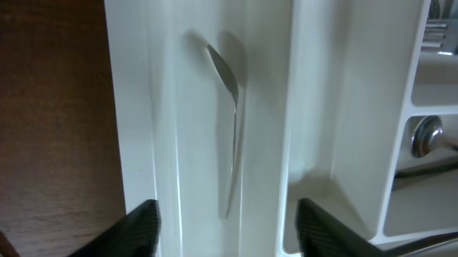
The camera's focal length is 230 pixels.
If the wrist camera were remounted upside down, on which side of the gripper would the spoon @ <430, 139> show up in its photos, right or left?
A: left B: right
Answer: A
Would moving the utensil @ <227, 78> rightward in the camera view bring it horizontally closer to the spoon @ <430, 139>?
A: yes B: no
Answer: A
